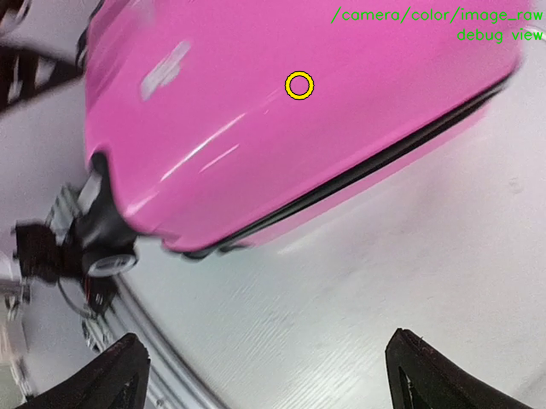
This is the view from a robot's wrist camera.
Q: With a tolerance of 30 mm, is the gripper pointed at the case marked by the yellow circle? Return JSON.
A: {"result": false}
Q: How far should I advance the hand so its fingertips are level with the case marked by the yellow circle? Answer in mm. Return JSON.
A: {"result_mm": 83}
